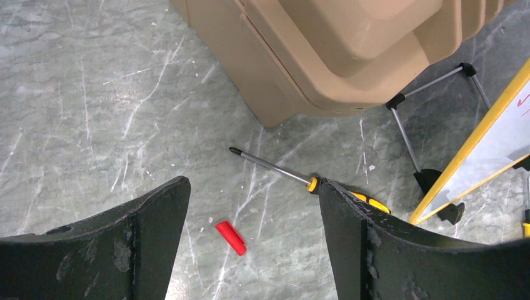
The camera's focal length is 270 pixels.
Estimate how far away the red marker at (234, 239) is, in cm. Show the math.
Real span ~ 4.1 cm
Edges: (220, 222), (245, 251)
Span in the image = sqrt((245 - 220)**2 + (251 - 222)**2) = 38 px
Depth = focal length * real span / span in the image = 270 * 4.1 / 38 = 29.1 cm
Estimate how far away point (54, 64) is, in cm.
27.7
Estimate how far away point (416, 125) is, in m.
0.36
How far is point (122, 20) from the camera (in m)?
0.29
